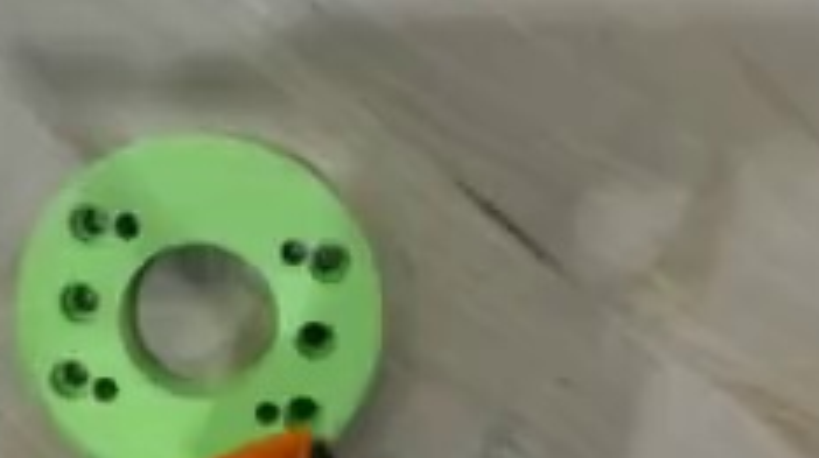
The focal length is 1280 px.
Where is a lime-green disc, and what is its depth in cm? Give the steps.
Pixel: (194, 190)
Endpoints: (18, 349), (368, 251)
Size in the image = √((368 - 18)² + (349 - 251)²) = 363 px
Actual size ≈ 8.8 cm
Distance from the camera = focal length × actual size / size in the image = 1280 × 8.8 / 363 = 31.0 cm
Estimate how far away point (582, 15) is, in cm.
31.8
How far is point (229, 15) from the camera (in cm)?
31.7
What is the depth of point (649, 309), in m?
0.33
